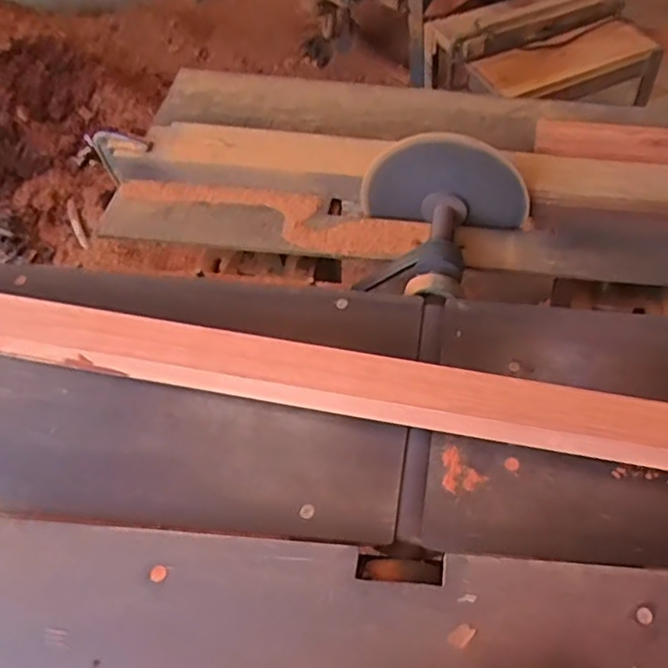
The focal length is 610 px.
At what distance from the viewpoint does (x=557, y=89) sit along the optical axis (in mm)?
1602

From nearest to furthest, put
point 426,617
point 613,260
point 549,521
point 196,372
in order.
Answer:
point 426,617
point 549,521
point 196,372
point 613,260

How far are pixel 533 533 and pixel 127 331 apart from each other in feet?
1.576

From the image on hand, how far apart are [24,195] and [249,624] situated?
1.783 meters

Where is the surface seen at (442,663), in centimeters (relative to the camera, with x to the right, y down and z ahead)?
(9.3, 28.4, 49.2)

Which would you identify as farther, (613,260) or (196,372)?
(613,260)

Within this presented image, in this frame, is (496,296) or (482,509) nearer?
(482,509)

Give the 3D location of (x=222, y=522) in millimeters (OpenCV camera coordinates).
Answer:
(-105, 191, 627)

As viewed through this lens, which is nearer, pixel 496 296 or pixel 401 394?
pixel 401 394

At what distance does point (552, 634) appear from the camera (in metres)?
0.490

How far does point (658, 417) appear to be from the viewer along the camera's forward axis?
55.8 centimetres

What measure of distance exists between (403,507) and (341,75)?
2.153m

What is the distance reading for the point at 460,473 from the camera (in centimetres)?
62.3

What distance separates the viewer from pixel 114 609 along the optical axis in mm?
563

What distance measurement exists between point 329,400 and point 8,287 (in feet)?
1.497

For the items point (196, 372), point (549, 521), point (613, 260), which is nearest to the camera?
point (549, 521)

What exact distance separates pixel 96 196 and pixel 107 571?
1618 mm

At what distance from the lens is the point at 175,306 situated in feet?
2.611

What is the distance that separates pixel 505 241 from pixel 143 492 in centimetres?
58.0

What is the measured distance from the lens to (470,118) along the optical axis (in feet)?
3.396

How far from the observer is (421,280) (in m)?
0.781

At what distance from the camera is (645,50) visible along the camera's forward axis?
1.567 meters

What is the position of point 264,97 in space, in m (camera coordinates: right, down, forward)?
(-0.099, -0.381, 1.095)
